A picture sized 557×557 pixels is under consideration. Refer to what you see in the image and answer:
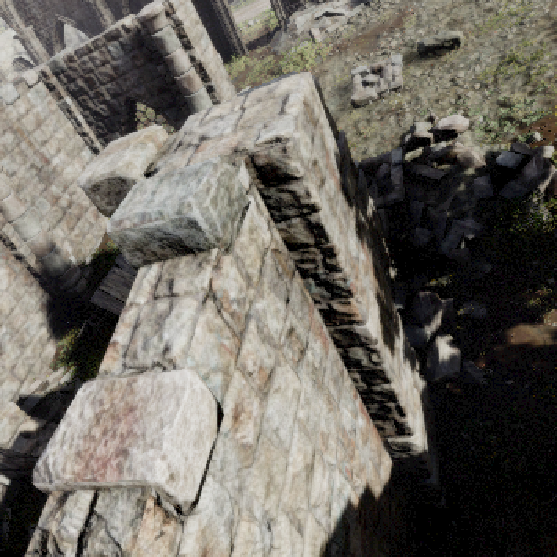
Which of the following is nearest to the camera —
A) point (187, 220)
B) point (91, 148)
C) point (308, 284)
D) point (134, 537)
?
point (134, 537)

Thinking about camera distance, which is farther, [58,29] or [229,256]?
[58,29]

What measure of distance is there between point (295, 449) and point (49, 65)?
14844mm

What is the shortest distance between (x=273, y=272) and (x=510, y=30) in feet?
39.7

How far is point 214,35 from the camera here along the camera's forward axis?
1930 cm

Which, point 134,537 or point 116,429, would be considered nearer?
point 134,537

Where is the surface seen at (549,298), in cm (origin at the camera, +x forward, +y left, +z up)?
(839, -418, -30)

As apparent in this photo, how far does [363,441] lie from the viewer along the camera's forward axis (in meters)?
5.48

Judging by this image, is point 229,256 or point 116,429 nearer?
point 116,429

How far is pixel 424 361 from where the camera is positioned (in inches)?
335

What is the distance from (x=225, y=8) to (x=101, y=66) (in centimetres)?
693

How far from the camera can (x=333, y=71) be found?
608 inches

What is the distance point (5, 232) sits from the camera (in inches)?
477

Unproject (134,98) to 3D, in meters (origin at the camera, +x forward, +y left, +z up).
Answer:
(14.72, 4.44, 5.53)

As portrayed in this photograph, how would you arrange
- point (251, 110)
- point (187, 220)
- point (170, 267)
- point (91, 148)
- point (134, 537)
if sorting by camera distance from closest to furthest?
point (134, 537) < point (187, 220) < point (170, 267) < point (251, 110) < point (91, 148)

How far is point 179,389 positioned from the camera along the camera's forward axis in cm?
244

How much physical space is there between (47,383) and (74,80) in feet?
29.7

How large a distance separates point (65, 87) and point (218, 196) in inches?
562

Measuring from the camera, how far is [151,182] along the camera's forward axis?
136 inches

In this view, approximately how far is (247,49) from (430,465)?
17039 mm

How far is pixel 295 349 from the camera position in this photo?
4104 mm

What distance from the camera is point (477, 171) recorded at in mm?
9997

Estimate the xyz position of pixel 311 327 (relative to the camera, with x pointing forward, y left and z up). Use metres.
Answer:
(4.55, -0.27, -0.43)
